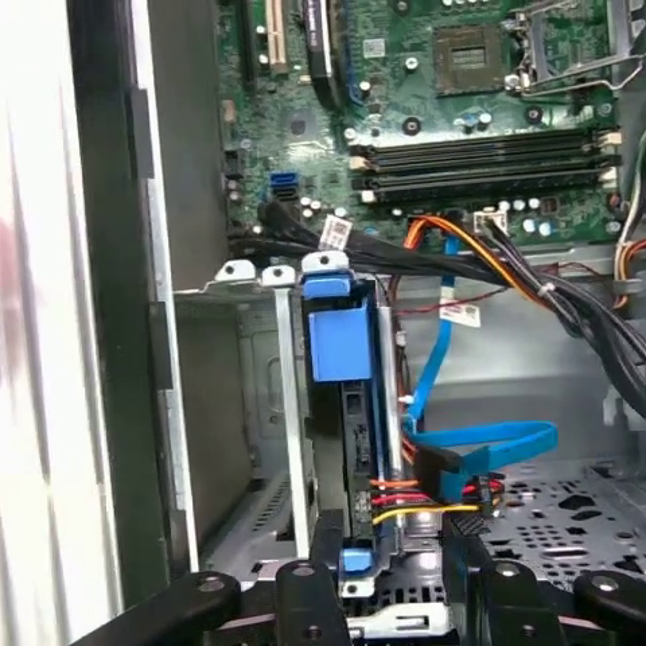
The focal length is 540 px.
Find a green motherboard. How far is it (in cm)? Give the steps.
Position in the image: (428, 131)
Endpoints: (221, 122), (617, 122)
Apparent span = 617 − 221 = 396 px
True span ≈ 24.7 cm
Distance = focal length × true span / apparent span = 540 × 24.7 / 396 = 33.7 cm
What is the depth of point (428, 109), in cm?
33.3
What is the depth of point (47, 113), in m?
0.37
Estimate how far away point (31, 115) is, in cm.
37.1
